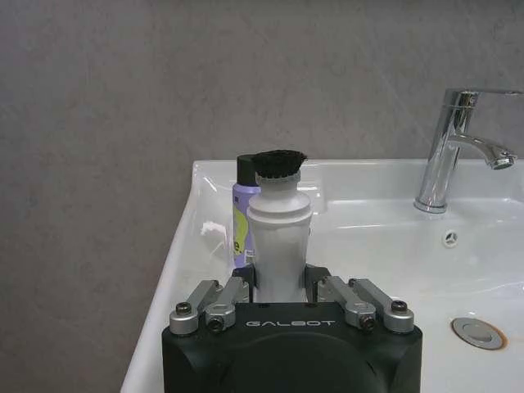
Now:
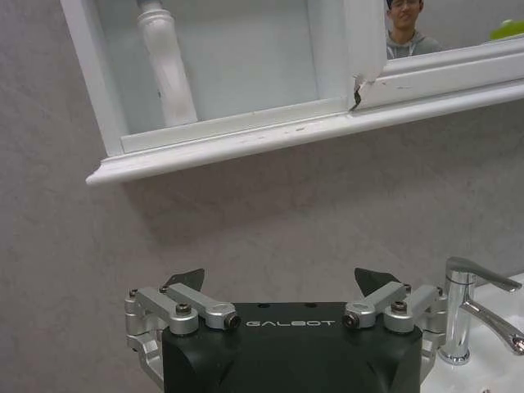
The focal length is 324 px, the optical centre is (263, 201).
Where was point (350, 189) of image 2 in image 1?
out of view
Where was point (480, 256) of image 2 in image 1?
[486, 123]
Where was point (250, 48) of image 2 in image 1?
out of view
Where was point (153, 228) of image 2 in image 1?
out of view
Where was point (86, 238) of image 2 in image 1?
out of view
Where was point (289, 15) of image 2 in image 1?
out of view
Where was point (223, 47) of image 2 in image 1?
out of view
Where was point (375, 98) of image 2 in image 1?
out of view
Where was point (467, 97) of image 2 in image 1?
out of view
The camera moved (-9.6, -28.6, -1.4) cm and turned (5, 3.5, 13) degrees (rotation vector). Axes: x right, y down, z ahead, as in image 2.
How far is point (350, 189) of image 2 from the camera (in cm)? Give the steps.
In image 1: out of view, so can't triangulate
Depth ≈ 54.7 cm
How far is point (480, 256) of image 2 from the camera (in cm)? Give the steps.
In image 1: (486, 123)
Lens distortion: small
With the camera's turn undone = (486, 123) rotated by (-5, -3.5, -13) degrees = (435, 112)
Parallax in y = 112 - 256 = -144 px
Pixels from centre = 112 - 201 = -89 px
Depth = (focal length × move down - pixels from centre × move ahead) / parallax = (324 × (-28.6) - (-89) × (-1.4)) / (-144) = (-9266.4 - 124.6) / (-144) = -9391 / (-144) = 65.2 cm
